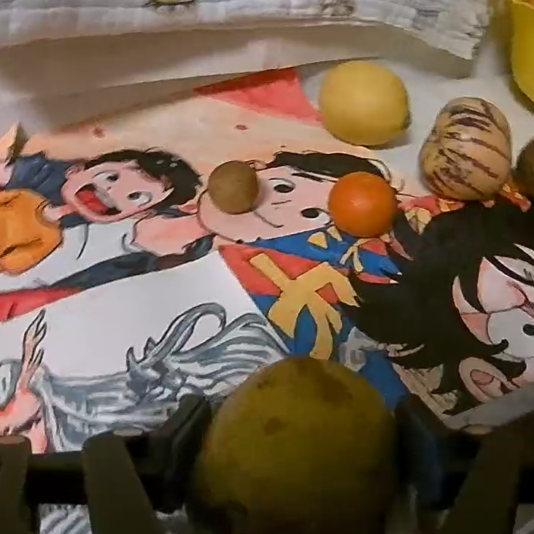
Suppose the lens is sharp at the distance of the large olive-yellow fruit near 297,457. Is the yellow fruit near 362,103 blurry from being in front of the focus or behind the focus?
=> behind the focus
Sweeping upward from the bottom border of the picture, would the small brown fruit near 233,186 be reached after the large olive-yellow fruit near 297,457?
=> yes
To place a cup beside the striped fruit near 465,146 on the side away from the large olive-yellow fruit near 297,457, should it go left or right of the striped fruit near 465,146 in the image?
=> right
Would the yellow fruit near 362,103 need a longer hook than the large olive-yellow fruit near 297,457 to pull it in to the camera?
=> yes
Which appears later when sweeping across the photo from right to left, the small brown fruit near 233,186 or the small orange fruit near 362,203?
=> the small brown fruit
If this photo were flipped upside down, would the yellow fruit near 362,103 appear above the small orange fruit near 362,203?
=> no
